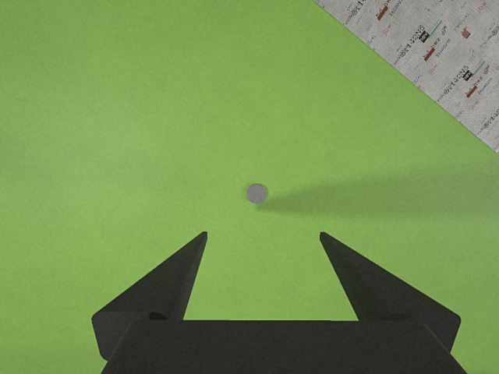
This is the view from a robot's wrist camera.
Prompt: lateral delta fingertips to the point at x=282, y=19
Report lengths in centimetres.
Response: Right 1.5 centimeters

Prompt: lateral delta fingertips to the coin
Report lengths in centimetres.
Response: Left 0.4 centimeters

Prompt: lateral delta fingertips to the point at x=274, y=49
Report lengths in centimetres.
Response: Right 0.9 centimeters

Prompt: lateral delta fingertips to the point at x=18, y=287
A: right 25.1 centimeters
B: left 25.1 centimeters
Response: B: left 25.1 centimeters

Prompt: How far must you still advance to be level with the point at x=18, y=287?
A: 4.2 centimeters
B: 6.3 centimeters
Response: A: 4.2 centimeters

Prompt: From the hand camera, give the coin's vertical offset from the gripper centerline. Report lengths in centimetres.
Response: Up 1.7 centimeters

